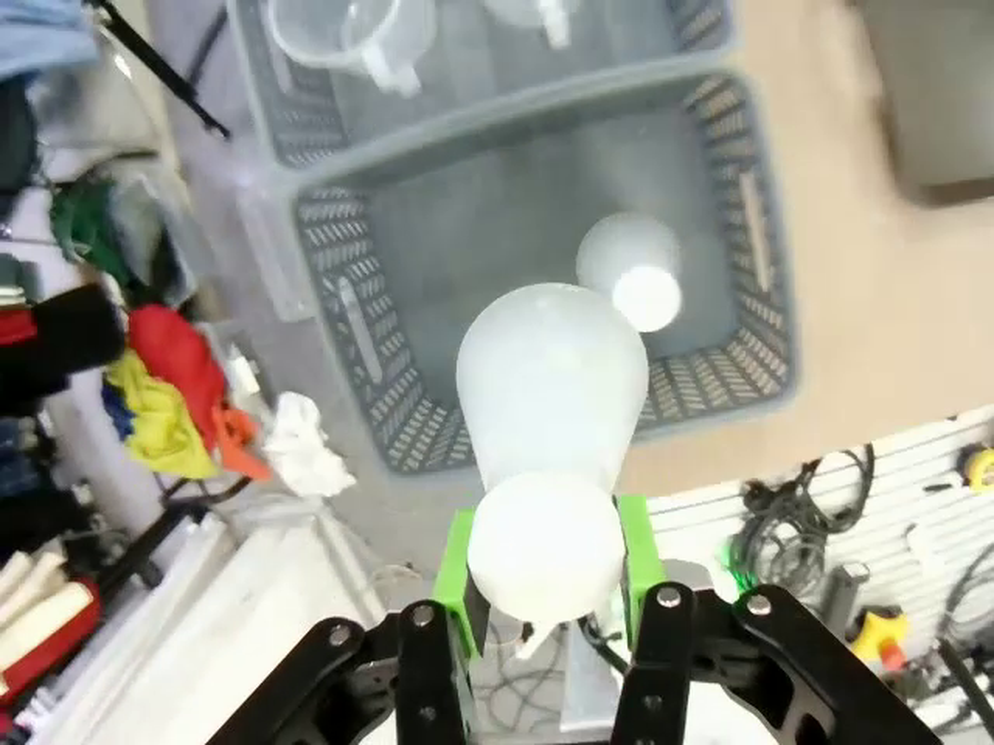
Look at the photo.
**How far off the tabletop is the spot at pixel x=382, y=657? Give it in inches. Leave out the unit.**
15.7

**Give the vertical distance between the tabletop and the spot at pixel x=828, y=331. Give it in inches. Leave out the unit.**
0.0

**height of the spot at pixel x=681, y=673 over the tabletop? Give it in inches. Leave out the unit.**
16.0

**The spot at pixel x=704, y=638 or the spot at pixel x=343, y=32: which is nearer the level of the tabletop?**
spot at pixel x=343, y=32

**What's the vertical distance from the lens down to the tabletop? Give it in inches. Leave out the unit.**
18.4

